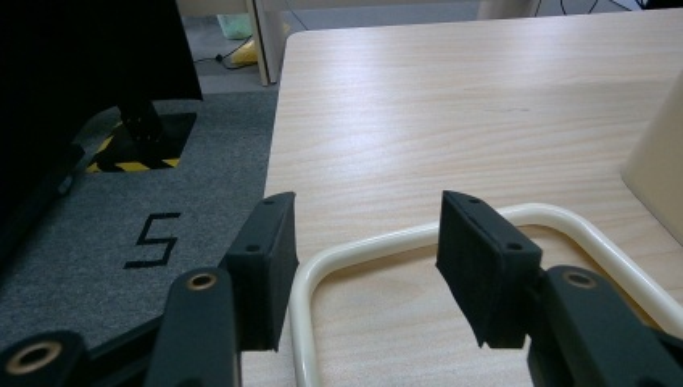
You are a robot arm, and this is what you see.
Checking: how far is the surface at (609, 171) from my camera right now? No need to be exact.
23 centimetres

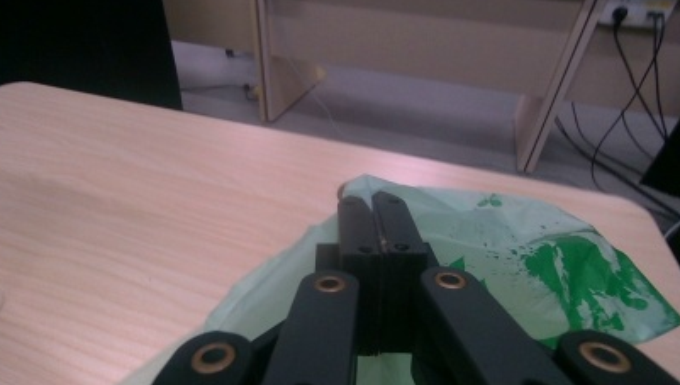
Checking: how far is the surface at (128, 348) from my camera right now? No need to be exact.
21 centimetres

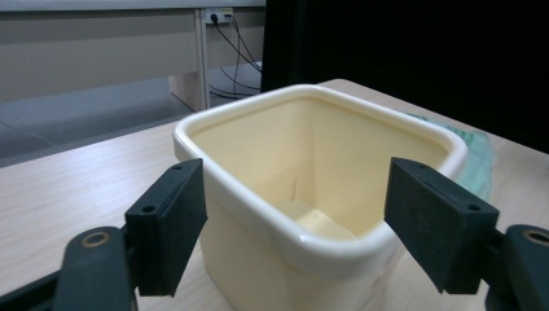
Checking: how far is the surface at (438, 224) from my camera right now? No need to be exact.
7 centimetres

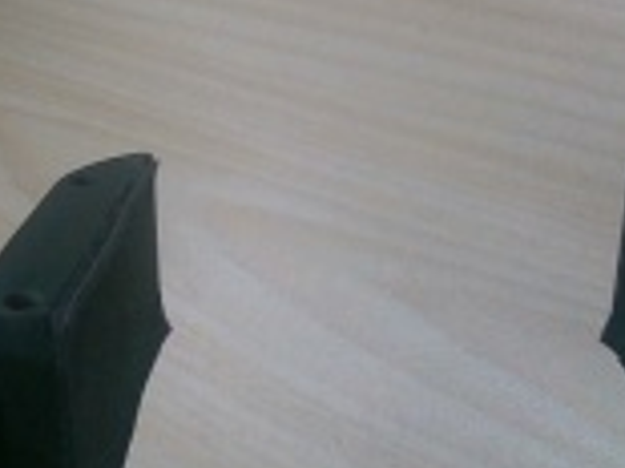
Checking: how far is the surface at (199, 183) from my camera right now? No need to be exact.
22 centimetres

